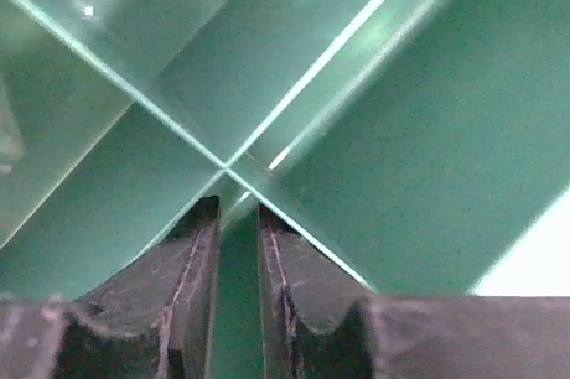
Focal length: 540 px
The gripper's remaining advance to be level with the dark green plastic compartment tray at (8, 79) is 3.1 cm.
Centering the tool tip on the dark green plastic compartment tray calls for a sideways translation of 6.5 cm to the left.
